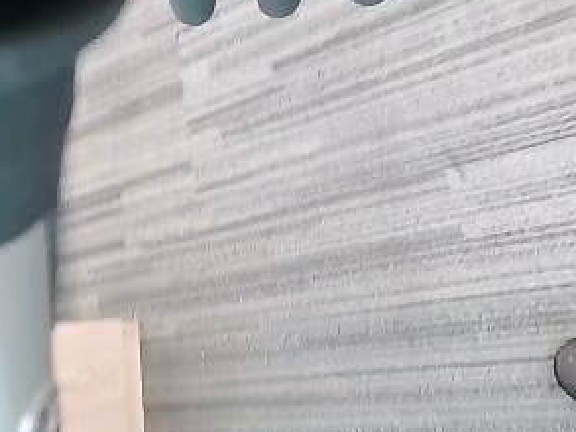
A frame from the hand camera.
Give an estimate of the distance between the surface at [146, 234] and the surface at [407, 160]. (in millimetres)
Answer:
316
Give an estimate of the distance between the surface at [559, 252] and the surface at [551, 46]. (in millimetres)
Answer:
178
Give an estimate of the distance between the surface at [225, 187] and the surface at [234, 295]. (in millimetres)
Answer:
122
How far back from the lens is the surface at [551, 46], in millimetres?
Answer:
592
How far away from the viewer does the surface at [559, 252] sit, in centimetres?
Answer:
57.4
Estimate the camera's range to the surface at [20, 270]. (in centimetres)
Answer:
7.1
